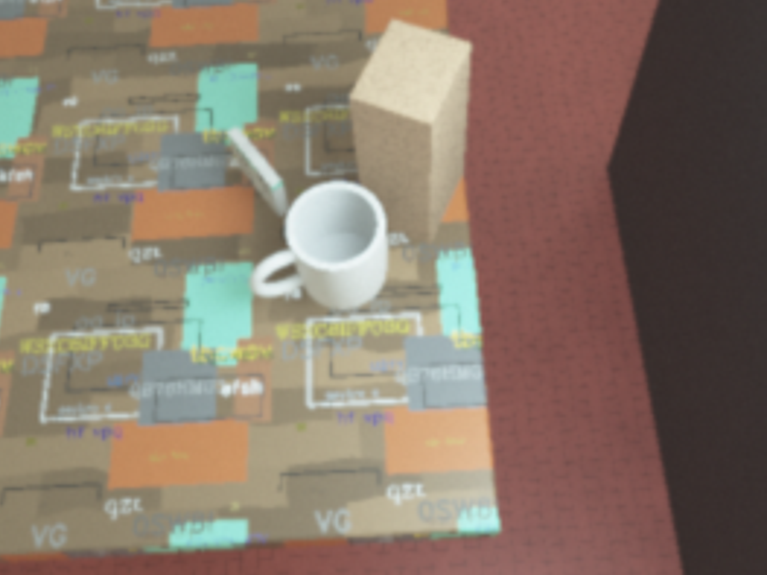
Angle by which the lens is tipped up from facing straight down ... 25 degrees
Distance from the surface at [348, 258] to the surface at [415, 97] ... 18.3 centimetres
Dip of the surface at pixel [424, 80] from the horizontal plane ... 0 degrees
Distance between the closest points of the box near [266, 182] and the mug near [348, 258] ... 3.6 centimetres
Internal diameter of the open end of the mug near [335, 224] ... 6.4 centimetres
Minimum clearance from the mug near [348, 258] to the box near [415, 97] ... 1.1 centimetres
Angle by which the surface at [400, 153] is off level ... 90 degrees
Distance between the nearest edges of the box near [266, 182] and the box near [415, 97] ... 6.4 centimetres
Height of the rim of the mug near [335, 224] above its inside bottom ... 7.1 centimetres
